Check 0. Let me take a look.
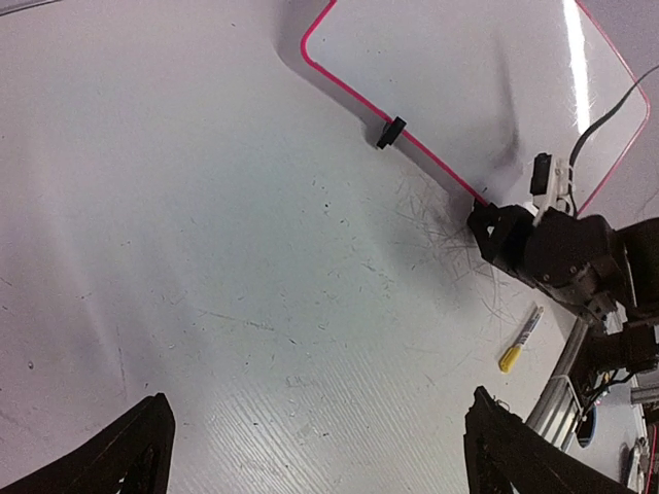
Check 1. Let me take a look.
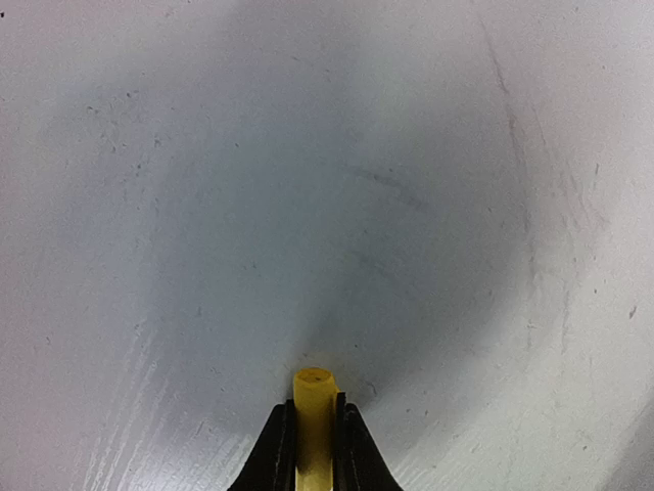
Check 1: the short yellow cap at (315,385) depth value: 84 mm
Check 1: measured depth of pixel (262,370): 94 mm
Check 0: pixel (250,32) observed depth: 368 mm
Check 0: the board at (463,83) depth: 344 mm
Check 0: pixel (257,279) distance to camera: 268 mm
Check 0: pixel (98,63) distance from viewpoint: 263 mm
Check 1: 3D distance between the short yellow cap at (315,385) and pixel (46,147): 109 mm
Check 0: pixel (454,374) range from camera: 325 mm
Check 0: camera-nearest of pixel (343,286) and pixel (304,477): Pixel (304,477)
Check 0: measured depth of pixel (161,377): 209 mm
